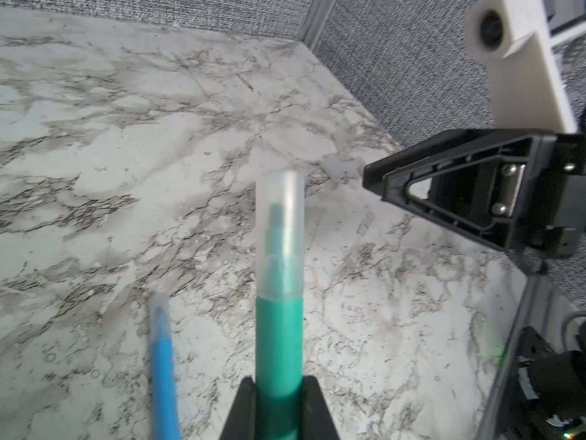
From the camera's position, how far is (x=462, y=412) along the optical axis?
32.2cm

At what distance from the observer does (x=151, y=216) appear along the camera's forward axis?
278mm

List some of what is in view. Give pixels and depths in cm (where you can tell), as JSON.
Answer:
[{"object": "green pen", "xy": [280, 335], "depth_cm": 8.1}, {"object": "clear pen cap", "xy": [280, 232]}]

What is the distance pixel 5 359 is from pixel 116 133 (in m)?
0.227

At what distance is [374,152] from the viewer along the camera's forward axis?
0.577 metres

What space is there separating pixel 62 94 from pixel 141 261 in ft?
0.714

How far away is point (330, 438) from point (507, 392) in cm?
41.8

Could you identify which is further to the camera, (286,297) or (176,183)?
(176,183)

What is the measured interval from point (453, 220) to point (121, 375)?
0.246m

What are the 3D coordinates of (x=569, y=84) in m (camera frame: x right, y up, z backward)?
(0.457, 0.211, -0.518)

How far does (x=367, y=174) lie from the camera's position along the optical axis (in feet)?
0.674

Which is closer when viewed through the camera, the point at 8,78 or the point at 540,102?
the point at 540,102

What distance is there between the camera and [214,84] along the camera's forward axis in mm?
461

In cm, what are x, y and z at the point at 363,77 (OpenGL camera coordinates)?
(17.0, 32.9, -73.6)

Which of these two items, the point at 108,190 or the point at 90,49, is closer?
the point at 108,190

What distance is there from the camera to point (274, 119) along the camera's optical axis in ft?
1.578

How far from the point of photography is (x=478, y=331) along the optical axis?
1.355ft

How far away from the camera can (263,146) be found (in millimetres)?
427
